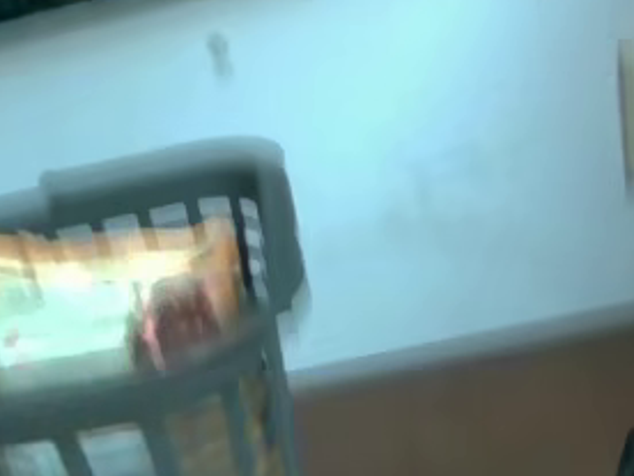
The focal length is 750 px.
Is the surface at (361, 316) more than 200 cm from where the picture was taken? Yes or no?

No

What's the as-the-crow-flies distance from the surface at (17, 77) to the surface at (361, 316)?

Approx. 39.3 cm

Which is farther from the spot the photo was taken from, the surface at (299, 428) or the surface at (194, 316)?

The surface at (299, 428)

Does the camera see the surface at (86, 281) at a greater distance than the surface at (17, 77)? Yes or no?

No

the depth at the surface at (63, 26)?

Approx. 61.2 cm

